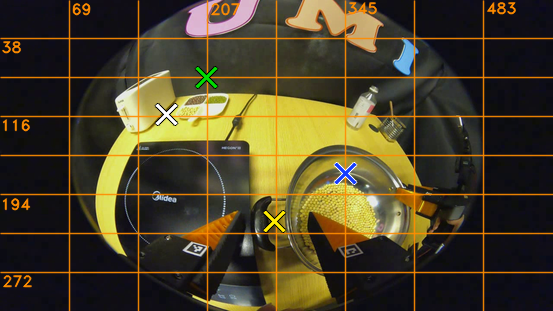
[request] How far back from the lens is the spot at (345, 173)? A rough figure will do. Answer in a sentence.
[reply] The estimated depth of the spot at (345, 173) from the camera is 248 millimetres.
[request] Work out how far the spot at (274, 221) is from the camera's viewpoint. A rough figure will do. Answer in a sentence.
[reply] The camera is separated from the spot at (274, 221) by 202 millimetres.
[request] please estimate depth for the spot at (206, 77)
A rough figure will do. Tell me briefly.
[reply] The depth of the spot at (206, 77) is 367 millimetres.
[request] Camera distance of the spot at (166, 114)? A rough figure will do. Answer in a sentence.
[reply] The z-distance from the camera to the spot at (166, 114) is 321 millimetres.
